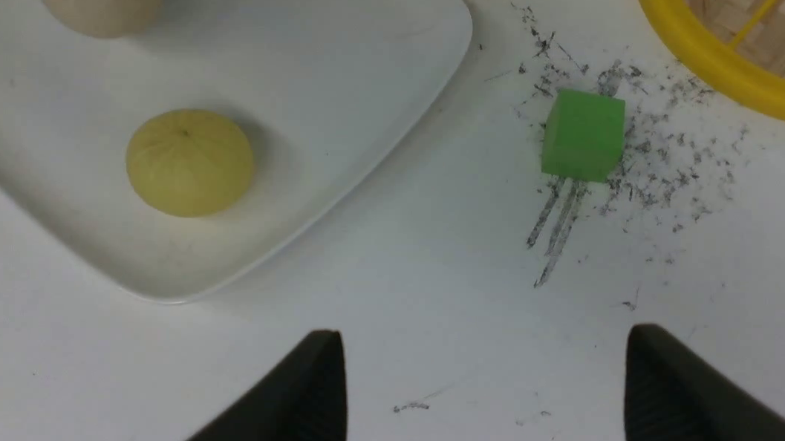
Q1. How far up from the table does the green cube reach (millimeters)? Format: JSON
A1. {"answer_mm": 35}

